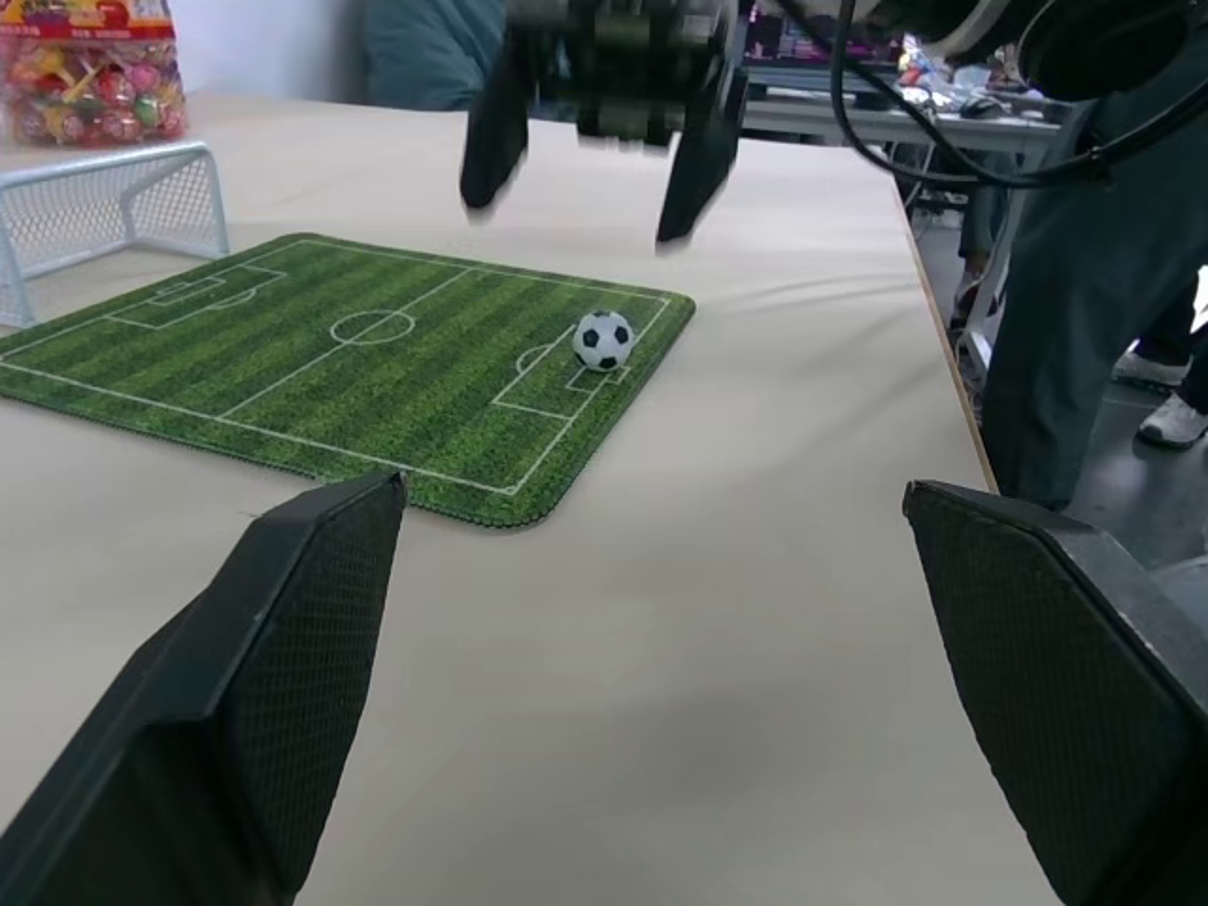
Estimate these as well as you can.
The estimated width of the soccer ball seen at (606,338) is 2.2 cm.
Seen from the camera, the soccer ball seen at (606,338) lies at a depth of 28.2 cm.
